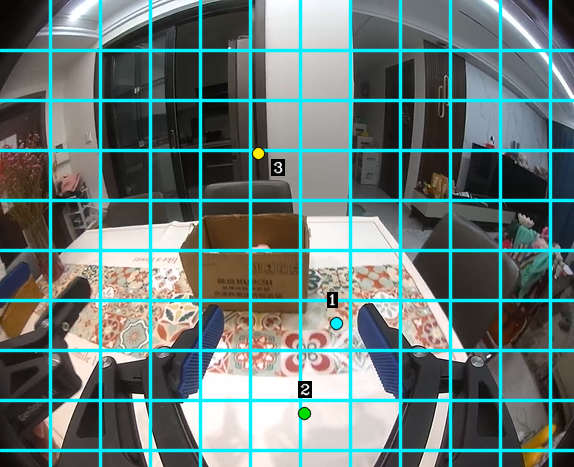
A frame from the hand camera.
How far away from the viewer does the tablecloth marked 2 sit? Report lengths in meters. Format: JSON {"result_m": 0.26}
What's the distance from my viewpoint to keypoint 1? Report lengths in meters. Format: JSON {"result_m": 0.41}
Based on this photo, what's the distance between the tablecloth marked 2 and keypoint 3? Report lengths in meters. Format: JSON {"result_m": 1.52}
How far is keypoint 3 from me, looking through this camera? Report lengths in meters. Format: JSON {"result_m": 1.45}
